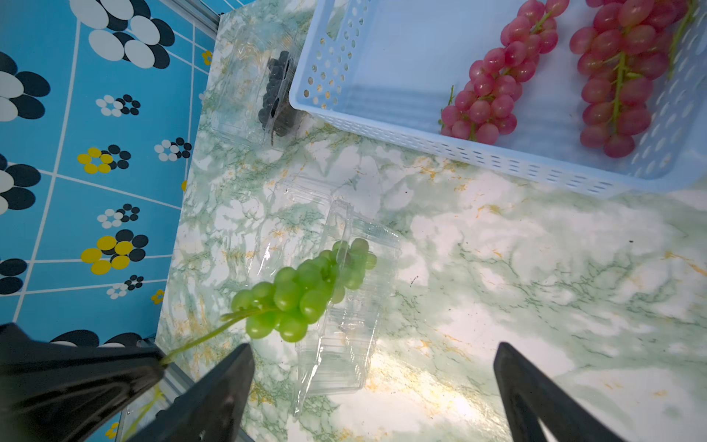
Question: How should I move, left or right, to get my gripper in line with the container at pixel (403, 48)? Tell me briefly.
Answer: My answer: right.

Question: How deep is the container at pixel (403, 48) relative to the fingertips, in the gripper's pointing direction in cm? A rough figure will do. Tell me briefly.
Answer: Estimated 31 cm.

Question: Which way, up or down in the wrist camera picture, should the jaws move so they point straight at the container at pixel (403, 48)? Tell me briefly.
Answer: Direction: up.

